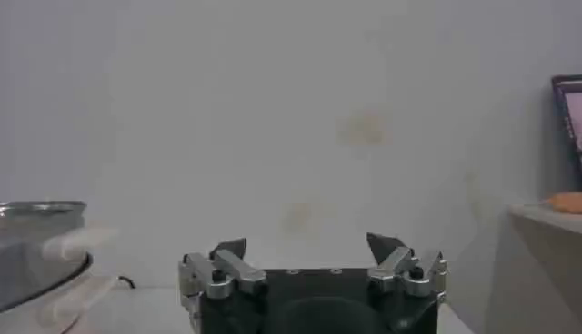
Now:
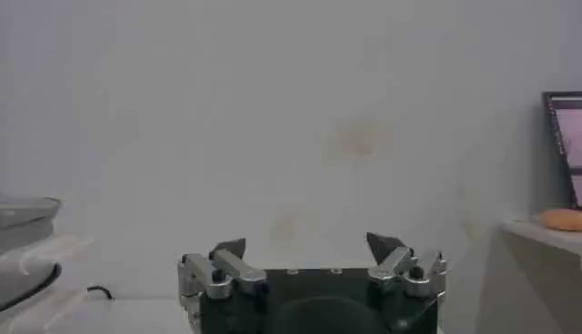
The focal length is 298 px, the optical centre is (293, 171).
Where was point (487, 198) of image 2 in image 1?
[496, 184]
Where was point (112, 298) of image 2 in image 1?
[134, 287]
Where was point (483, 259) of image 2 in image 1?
[493, 244]
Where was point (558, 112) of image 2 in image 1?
[568, 96]
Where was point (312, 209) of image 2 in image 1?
[323, 199]
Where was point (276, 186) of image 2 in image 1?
[288, 178]
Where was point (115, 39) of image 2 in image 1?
[127, 40]
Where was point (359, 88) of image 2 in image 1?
[366, 79]
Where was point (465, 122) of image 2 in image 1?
[472, 109]
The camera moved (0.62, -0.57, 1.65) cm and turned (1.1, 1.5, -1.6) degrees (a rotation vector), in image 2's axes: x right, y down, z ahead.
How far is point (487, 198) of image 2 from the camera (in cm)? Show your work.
In image 1: (496, 184)
Lens distortion: small
Without the rotation = (496, 184) rotated by (-1.1, -1.5, 1.6) degrees = (484, 195)
Disparity in x = 484 - 487 = -3 px, too small to triangulate
Depth by eye ~ 60.2 cm
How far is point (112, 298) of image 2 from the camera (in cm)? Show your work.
In image 1: (134, 287)
Lens distortion: small
Without the rotation = (134, 287) rotated by (-1.1, -1.5, 1.6) degrees = (119, 291)
Disparity in x = 119 - 112 = 7 px, too small to triangulate
Depth by eye ~ 61.0 cm
